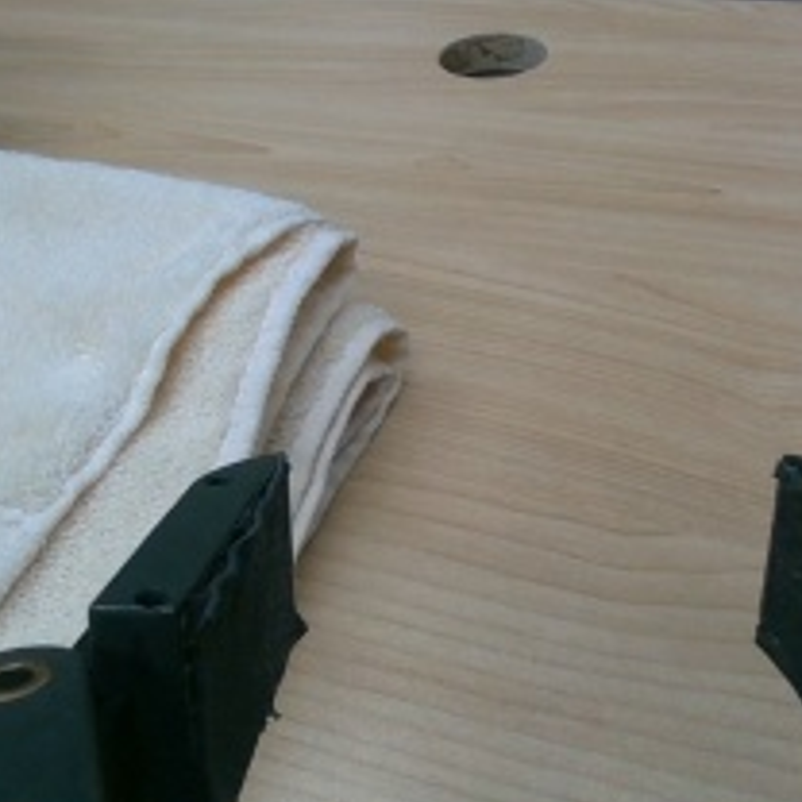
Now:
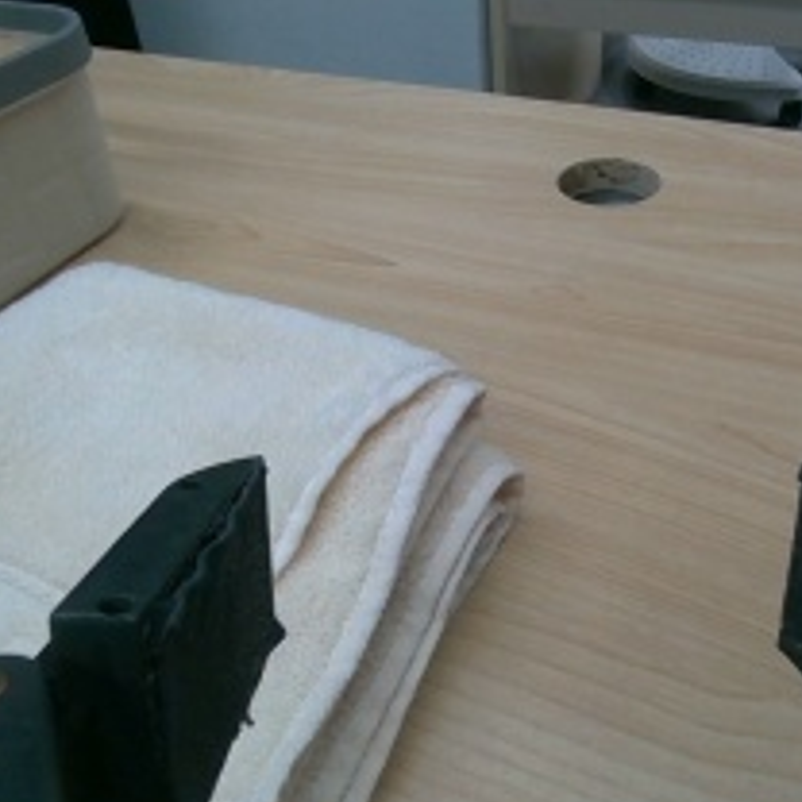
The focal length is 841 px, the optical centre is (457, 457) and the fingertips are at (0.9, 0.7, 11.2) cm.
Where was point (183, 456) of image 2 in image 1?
[16, 328]
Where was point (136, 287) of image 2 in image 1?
out of view
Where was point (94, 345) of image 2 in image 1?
out of view
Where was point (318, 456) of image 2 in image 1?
[167, 311]
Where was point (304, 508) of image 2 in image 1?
[154, 365]
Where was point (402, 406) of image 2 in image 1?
[261, 255]
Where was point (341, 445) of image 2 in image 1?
[192, 297]
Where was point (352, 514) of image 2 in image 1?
[209, 368]
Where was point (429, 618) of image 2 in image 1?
[308, 479]
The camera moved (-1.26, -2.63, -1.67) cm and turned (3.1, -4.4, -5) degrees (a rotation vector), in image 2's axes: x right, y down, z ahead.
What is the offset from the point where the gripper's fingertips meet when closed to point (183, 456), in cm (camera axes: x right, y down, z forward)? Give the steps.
In image 1: (16, 328)
Lens distortion: small
With the camera's turn undone = (16, 328) rotated by (-3.1, 4.4, 5) degrees = (108, 344)
Shift in y = 344 − 456 = -112 px
Pixels from centre = 344 − 457 = -113 px
Depth = (focal length × move down − pixels from centre × move ahead) ÷ shift = (841 × (-2.63) − (-113) × (-1.67)) ÷ (-112) = (-2211.83 − 188.71) ÷ (-112) = -2400.54 ÷ (-112) = 21.4 cm
Right of the camera = (x − centre x) × depth ÷ focal length = (183 − 457) × 21.4 ÷ 841 = -7.0 cm
Down from the camera = (y − centre y) × depth ÷ focal length = (456 − 457) × 21.4 ÷ 841 = 0.0 cm
From the fingertips = (right, down, depth) − fingertips = (-7.0, 0.0, 21.4) − (0.9, 0.7, 11.2) = (-7.9, -0.7, 10.2) cm
Between the fingers? no
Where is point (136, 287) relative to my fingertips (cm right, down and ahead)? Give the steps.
In image 1: out of view, so can't triangulate
Depth by eye ≈ 25.1 cm
Right of the camera = (x − centre x) × depth ÷ focal length = (136 − 457) × 25.1 ÷ 841 = -9.6 cm
Down from the camera = (y − centre y) × depth ÷ focal length = (287 − 457) × 25.1 ÷ 841 = -5.1 cm
From the fingertips = (right, down, depth) − fingertips = (-9.6, -5.1, 25.1) − (0.9, 0.7, 11.2) = (-10.5, -5.8, 13.9) cm
Between the fingers? no
